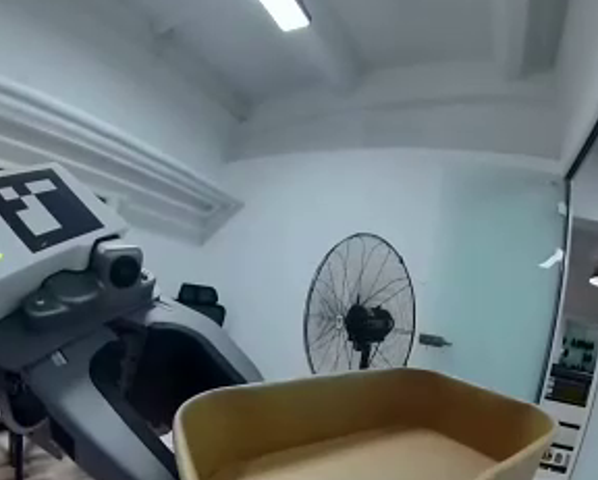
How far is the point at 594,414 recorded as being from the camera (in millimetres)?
794

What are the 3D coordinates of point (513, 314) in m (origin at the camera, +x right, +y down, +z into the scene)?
(1.491, 0.428, 1.856)

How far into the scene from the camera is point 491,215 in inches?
84.21

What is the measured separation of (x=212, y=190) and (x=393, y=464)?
3.094 meters

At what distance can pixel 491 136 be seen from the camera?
2344mm

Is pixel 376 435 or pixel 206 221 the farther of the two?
pixel 206 221

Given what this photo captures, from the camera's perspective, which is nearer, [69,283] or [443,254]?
[69,283]

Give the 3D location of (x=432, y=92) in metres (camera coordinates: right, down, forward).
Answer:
(1.129, -1.367, 2.727)

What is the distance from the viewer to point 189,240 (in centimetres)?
337.6

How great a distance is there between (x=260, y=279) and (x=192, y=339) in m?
2.782

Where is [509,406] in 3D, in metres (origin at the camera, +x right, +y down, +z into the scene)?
(0.092, 0.065, 0.103)

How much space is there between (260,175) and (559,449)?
11.944ft

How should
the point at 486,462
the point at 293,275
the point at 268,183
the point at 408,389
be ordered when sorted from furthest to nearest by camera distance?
1. the point at 268,183
2. the point at 293,275
3. the point at 408,389
4. the point at 486,462

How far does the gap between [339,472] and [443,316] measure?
2.239m

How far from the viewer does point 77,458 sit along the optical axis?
3.78 inches

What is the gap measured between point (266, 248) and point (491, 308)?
1.981 metres

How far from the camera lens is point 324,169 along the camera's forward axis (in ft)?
9.667

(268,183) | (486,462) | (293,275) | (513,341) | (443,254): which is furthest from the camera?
(268,183)

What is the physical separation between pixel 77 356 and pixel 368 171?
276.6 cm

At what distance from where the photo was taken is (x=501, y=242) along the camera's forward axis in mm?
2046

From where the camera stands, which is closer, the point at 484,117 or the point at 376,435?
the point at 376,435

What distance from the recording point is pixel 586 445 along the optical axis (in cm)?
75.9

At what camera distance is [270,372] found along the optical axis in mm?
2607
